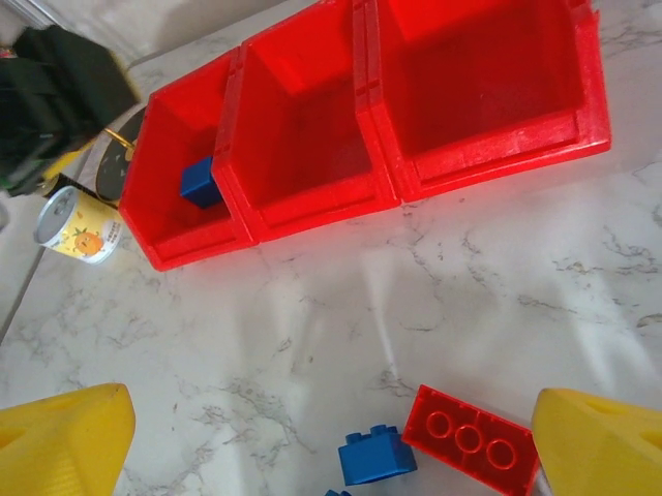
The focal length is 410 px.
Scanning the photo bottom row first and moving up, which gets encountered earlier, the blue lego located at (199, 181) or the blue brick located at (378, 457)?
The blue brick
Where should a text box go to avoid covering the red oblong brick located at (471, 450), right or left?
Left
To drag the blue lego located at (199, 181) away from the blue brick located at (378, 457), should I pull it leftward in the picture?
Yes
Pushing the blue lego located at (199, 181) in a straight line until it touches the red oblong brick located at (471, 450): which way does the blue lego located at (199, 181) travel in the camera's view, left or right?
Right
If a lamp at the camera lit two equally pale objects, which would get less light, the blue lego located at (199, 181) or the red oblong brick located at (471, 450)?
The blue lego
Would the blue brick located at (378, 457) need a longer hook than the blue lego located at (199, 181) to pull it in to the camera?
No
